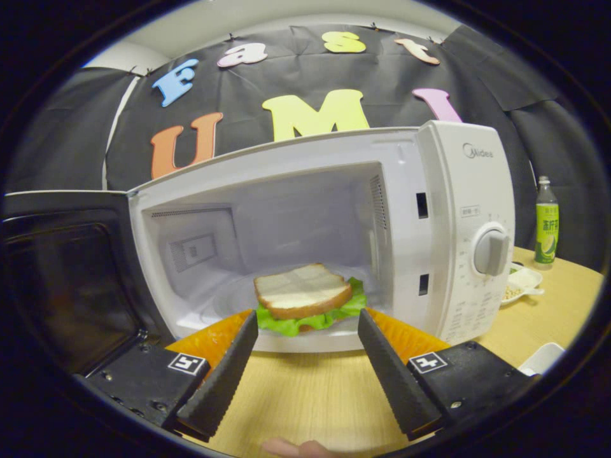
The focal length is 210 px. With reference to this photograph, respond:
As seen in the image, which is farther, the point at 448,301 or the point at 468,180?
the point at 448,301

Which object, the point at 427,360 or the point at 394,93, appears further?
the point at 394,93

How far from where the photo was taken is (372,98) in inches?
21.31

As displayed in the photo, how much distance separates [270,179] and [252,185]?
0.96 inches

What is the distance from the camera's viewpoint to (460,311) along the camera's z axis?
12.6 cm

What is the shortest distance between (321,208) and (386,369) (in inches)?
19.35

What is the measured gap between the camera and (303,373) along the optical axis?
164 millimetres

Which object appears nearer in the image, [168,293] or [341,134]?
[341,134]

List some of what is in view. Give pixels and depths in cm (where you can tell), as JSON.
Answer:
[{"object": "white tray", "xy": [543, 357]}, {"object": "small dish", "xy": [518, 283]}, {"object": "green bottle", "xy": [545, 220]}, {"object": "desk", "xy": [305, 401]}, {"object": "door", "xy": [67, 280]}, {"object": "open microwave", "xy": [337, 210], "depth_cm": 54.1}]

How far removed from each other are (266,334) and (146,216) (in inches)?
8.43

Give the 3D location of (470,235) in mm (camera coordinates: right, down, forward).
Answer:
(126, 5, 119)

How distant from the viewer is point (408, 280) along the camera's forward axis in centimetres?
16.8

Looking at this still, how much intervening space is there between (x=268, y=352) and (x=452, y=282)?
219 mm

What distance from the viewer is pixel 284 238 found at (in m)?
0.556

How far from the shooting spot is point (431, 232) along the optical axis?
15.7cm

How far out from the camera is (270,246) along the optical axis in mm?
558

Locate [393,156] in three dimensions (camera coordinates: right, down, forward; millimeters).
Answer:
(73, -69, 151)

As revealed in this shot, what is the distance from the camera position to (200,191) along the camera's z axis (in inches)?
7.06
